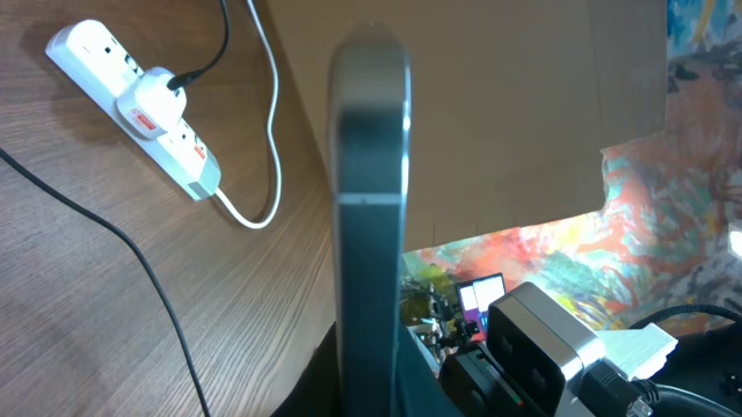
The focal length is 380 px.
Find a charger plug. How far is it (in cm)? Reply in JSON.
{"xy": [151, 104], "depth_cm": 34.5}
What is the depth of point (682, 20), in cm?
200.8
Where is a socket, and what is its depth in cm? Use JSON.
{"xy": [86, 51], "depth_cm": 32.5}
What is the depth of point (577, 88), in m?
0.812
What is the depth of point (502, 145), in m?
0.881
